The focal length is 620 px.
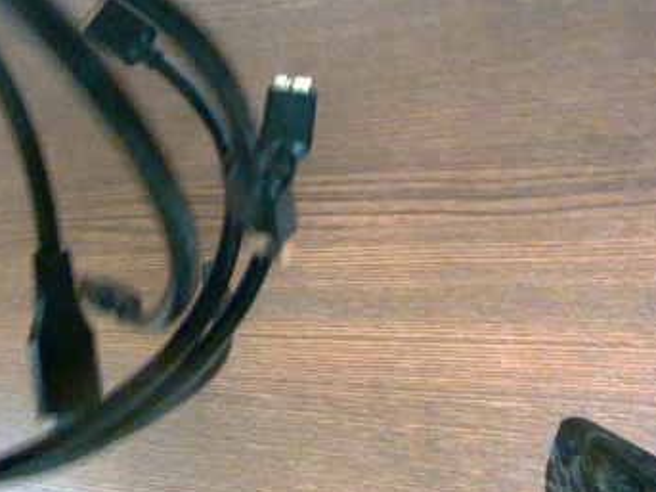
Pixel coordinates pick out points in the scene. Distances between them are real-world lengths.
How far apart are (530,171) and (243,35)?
0.752 ft

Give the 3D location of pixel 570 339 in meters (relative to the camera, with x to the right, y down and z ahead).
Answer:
(0.124, 0.048, 0.340)

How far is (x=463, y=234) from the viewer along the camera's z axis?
370mm

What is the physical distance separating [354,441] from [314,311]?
7.7 cm

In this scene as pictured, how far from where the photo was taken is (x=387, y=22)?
42.6 centimetres

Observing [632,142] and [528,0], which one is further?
[528,0]

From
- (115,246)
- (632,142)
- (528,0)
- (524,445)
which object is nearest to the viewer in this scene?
(524,445)

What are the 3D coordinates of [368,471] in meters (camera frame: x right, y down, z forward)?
(0.020, 0.121, 0.346)

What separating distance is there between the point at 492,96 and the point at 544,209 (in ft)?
0.257

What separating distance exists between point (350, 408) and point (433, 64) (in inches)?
8.71

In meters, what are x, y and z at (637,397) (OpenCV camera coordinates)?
(0.149, 0.073, 0.325)

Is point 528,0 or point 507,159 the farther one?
point 528,0

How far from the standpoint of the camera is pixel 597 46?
38.2 centimetres

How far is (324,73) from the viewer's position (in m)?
0.427

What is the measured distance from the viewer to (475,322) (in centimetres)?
35.4

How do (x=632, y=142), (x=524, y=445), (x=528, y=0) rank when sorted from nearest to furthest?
(x=524, y=445), (x=632, y=142), (x=528, y=0)

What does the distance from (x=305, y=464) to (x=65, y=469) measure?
6.39 inches

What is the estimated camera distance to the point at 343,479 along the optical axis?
34.8 cm

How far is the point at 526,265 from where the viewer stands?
35.6cm

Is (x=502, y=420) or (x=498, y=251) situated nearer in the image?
(x=502, y=420)

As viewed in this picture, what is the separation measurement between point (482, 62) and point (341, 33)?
3.93 inches

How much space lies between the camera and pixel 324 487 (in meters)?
0.349

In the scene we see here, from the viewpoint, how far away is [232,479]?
1.191 feet
